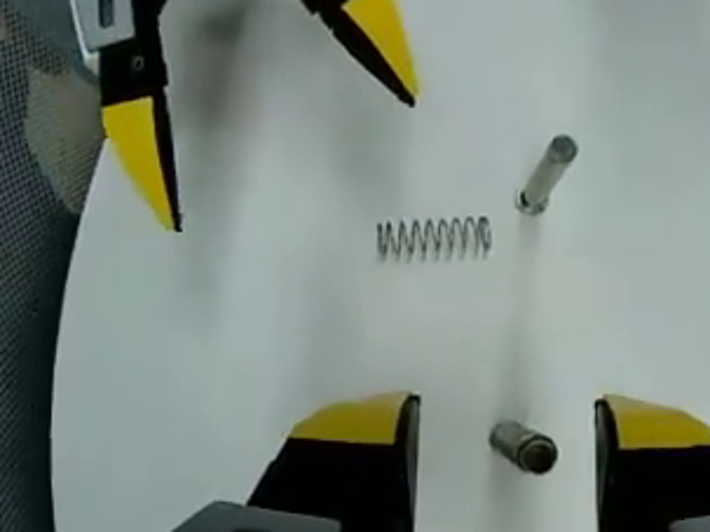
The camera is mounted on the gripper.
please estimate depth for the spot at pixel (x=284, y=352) 228 mm
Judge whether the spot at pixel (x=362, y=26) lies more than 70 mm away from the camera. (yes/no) Yes
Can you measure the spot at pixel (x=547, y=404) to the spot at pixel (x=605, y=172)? 124 mm
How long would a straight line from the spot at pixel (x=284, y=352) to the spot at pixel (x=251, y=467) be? 58 mm
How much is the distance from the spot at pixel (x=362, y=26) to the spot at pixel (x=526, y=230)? 124 mm
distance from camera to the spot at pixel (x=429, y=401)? 216 mm
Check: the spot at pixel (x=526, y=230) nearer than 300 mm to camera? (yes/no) Yes
